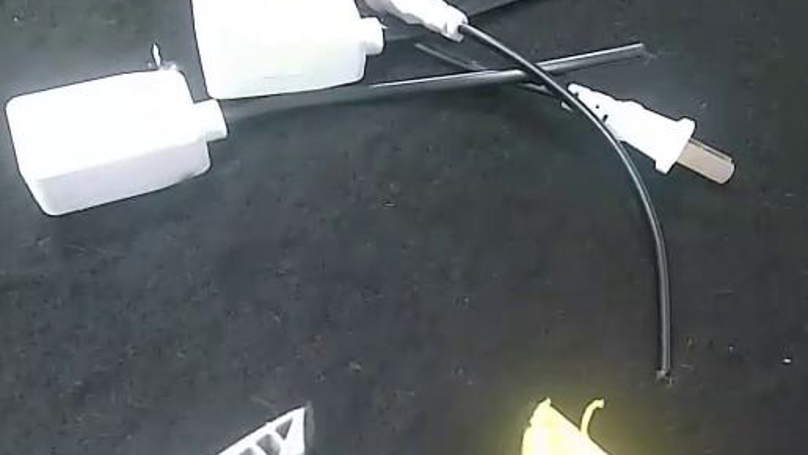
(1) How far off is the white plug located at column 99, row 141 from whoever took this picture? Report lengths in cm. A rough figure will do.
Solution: 19 centimetres.
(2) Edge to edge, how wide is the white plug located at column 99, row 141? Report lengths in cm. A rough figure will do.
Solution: 3 centimetres.
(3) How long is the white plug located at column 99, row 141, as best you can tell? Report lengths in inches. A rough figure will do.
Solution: 2 inches.
